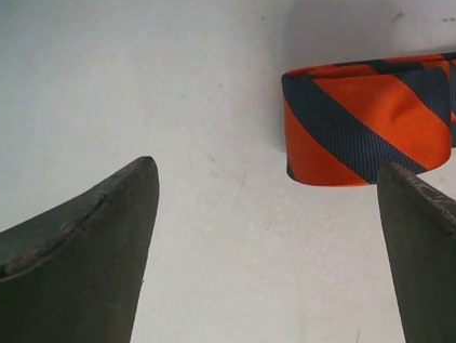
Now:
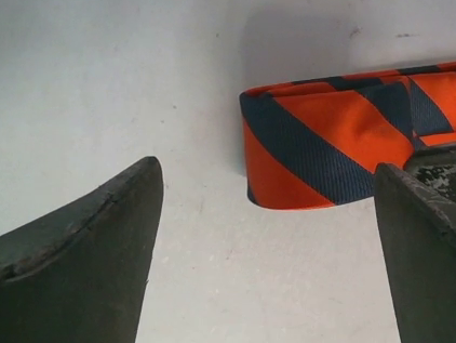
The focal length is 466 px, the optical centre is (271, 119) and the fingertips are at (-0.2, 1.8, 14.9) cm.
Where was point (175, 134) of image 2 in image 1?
[220, 111]
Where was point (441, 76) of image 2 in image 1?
out of view
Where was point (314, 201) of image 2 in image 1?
[350, 180]
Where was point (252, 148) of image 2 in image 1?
[291, 127]
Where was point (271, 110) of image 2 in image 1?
[311, 92]
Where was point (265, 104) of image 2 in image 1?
[305, 86]
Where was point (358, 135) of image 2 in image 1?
[394, 119]
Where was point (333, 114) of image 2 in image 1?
[370, 97]
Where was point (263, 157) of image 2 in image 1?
[301, 136]
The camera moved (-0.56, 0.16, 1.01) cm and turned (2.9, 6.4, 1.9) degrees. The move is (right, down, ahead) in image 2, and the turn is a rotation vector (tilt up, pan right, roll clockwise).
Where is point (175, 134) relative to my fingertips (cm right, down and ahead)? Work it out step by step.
Match in image 1: (220, 111)
Lens distortion: small
Without the rotation = (220, 111) rotated by (-2.9, -6.4, -1.9) degrees = (167, 137)
Disparity in x = 167 - 175 = -8 px, too small to triangulate
Depth by eye ≈ 20.9 cm
Right of the camera = (x - centre x) × depth / focal length = (175 - 271) × 20.9 / 466 = -4.3 cm
Down from the camera = (y - centre y) × depth / focal length = (134 - 119) × 20.9 / 466 = 0.7 cm
From the fingertips = (right, down, depth) - fingertips = (-4.3, 0.7, 20.9) - (-0.2, 1.8, 14.9) = (-4.1, -1.1, 6.0) cm
Between the fingers? no
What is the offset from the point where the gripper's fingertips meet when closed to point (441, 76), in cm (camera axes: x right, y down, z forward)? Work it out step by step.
Match in image 1: out of view, so can't triangulate
Depth by eye ≈ 25.4 cm
Right of the camera = (x - centre x) × depth / focal length = (441 - 271) × 25.4 / 466 = 9.3 cm
Down from the camera = (y - centre y) × depth / focal length = (76 - 119) × 25.4 / 466 = -2.3 cm
From the fingertips = (right, down, depth) - fingertips = (9.3, -2.3, 25.4) - (-0.2, 1.8, 14.9) = (9.5, -4.1, 10.5) cm
Between the fingers? no
